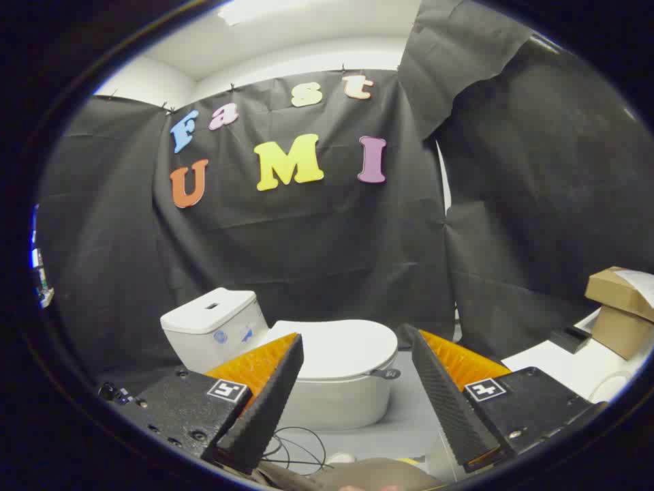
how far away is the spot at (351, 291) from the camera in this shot Looks like 121.7 cm.
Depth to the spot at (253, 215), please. I'd say 121.1 cm.
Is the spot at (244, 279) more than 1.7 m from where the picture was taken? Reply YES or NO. NO
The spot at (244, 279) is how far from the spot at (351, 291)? It's about 65.1 cm.
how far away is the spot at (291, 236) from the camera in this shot Roughly 120.3 cm.
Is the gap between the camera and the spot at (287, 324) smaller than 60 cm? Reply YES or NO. NO
